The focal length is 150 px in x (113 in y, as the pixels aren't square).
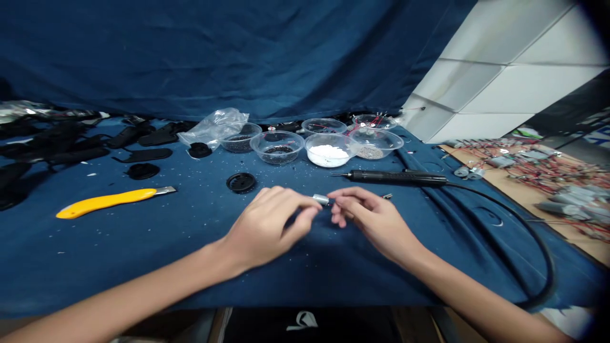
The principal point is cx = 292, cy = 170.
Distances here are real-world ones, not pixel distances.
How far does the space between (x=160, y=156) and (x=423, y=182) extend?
67.6cm

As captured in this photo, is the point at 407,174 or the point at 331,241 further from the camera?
the point at 407,174

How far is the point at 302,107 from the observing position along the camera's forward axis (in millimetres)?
477

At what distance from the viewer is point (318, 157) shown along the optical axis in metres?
0.407

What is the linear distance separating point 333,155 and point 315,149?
5.6 cm

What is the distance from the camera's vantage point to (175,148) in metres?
0.452

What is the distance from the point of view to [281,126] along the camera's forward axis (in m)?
0.519

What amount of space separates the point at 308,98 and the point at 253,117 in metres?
0.188

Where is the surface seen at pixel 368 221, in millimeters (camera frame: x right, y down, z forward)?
(90, 80, 179)

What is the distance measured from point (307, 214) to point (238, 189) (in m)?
0.208

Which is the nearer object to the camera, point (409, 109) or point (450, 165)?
point (450, 165)

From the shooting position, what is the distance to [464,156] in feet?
1.432

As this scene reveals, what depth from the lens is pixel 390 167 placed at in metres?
0.405

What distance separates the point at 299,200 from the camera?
15.8 centimetres

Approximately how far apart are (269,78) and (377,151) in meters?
0.416

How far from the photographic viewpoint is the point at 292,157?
0.416m

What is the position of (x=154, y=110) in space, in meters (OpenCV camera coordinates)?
(-0.472, -0.275, 0.510)

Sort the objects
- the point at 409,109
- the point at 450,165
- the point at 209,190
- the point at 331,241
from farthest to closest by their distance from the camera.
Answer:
1. the point at 409,109
2. the point at 450,165
3. the point at 209,190
4. the point at 331,241

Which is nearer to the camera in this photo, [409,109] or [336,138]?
[336,138]

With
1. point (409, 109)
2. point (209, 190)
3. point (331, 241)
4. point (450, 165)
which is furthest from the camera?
point (409, 109)

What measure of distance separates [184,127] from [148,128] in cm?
11.5

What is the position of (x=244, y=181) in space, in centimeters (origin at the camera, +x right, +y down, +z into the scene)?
(-10.9, 3.0, 33.5)

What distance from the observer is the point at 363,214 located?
0.184 m
